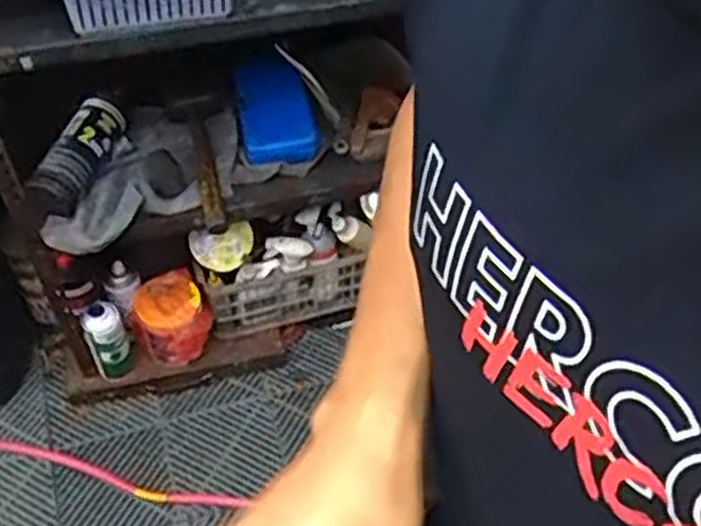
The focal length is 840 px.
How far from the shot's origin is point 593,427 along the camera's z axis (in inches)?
10.04

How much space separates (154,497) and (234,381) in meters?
0.258

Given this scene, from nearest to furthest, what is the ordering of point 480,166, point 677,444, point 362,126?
point 677,444
point 480,166
point 362,126

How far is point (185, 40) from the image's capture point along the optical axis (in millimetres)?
1037

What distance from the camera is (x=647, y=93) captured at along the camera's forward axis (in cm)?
20.1

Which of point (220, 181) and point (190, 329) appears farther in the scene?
point (190, 329)

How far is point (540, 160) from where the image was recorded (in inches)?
9.36

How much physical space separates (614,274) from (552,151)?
38mm

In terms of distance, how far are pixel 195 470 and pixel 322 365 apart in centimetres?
30.9

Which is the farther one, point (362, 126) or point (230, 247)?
point (230, 247)

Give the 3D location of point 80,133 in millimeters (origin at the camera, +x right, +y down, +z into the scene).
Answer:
(-417, -199, 1291)

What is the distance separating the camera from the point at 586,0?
221mm

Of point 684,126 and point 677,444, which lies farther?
point 677,444

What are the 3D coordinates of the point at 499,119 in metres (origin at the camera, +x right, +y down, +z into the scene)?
(0.044, -0.043, 0.251)

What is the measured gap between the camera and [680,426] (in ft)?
0.721

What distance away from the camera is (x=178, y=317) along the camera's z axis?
1.464 meters

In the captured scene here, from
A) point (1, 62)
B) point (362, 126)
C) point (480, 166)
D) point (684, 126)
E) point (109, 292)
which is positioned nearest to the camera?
point (684, 126)

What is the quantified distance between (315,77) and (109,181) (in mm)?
374

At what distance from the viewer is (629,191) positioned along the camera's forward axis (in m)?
0.213

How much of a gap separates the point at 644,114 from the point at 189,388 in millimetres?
1407

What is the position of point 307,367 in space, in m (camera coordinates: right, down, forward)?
(-0.082, 0.199, 1.602)

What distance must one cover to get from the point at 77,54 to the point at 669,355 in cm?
91.2

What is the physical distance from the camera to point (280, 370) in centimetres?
159.1
